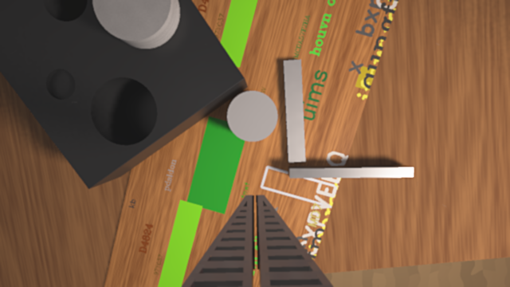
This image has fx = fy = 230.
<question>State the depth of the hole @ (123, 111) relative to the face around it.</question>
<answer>Approx. 4.0 centimetres</answer>
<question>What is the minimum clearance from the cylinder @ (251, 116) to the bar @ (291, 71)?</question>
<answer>Approx. 1.0 centimetres</answer>
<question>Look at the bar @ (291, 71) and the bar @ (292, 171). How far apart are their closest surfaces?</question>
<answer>Approx. 0.5 centimetres</answer>
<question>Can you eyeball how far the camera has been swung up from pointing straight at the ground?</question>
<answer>Approx. 5 degrees</answer>
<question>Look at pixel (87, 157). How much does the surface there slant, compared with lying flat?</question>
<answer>Approx. 0 degrees</answer>
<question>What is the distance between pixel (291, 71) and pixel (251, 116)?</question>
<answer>Approx. 6.2 centimetres</answer>
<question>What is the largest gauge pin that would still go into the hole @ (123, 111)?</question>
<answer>Approx. 5.3 centimetres</answer>
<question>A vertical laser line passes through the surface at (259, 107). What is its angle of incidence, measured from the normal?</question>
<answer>Approx. 0 degrees</answer>
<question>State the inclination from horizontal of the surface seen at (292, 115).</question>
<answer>Approx. 0 degrees</answer>
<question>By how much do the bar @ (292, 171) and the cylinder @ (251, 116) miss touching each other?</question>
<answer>Approx. 3.7 centimetres</answer>
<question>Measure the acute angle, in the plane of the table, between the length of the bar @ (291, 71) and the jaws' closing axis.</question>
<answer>Approx. 87 degrees</answer>
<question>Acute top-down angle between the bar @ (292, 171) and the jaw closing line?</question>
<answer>Approx. 0 degrees</answer>
